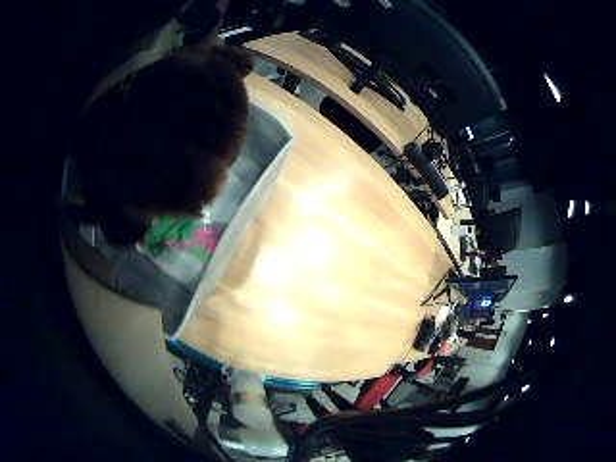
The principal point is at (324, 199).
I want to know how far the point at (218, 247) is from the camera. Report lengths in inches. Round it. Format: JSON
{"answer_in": 5}
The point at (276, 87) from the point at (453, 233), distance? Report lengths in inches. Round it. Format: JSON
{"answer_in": 54}
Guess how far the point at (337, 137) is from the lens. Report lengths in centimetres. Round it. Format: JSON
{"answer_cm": 43}
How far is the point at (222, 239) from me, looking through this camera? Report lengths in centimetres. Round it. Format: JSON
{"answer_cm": 13}
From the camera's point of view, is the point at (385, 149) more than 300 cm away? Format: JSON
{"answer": false}
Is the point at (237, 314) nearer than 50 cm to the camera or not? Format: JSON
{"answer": true}
